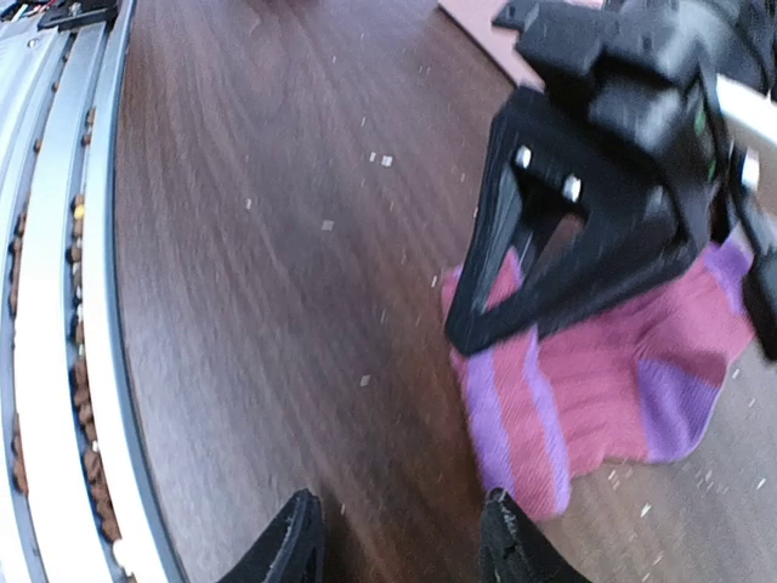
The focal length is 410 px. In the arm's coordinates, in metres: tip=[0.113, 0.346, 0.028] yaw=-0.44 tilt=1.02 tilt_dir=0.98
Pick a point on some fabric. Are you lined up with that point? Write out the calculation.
Fabric: at (624, 385)
Going straight down, the gripper lands at: (383, 513)
Error right in the picture: about 0.100 m
Error up in the picture: about 0.043 m
Picture right, in the arm's axes = (cos(yaw), sin(yaw)) = (cos(-0.44), sin(-0.44)) = (0.905, -0.426)
Picture up, in the arm's axes = (-sin(yaw), cos(yaw)) = (0.426, 0.905)
Move = error right * picture right + error up * picture up = 0.100 * (0.905, -0.426) + 0.043 * (0.426, 0.905) = (0.109, -0.004) m
Goal = tip + move = (0.113, 0.346) + (0.109, -0.004) = (0.222, 0.342) m
Distance to move = sqrt(0.109^2 + (-0.004)^2) = 0.109 m
Lined up (within 0.02 m)? 0.109 >= 0.02, so no
